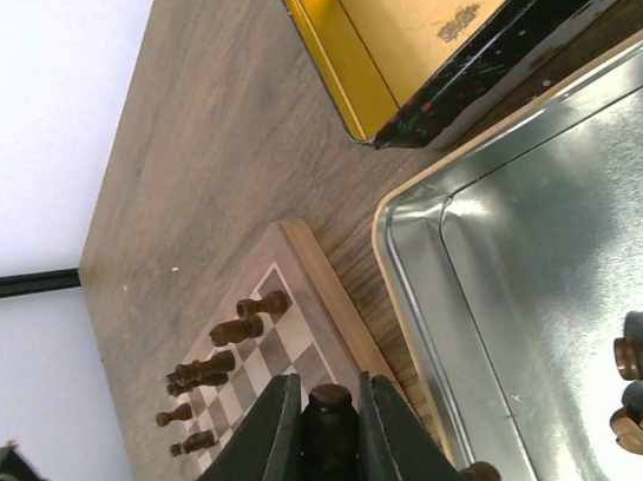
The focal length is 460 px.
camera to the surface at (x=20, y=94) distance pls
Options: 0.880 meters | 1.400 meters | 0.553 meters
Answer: 0.553 meters
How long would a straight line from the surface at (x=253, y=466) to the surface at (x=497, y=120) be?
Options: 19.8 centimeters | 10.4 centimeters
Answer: 19.8 centimeters
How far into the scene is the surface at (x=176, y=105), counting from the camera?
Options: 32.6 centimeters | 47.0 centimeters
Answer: 47.0 centimeters
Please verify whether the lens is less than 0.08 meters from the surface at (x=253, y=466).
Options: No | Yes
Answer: Yes
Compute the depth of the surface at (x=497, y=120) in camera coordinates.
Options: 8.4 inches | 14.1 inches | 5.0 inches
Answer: 8.4 inches
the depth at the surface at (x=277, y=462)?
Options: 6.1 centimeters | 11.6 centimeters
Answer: 6.1 centimeters
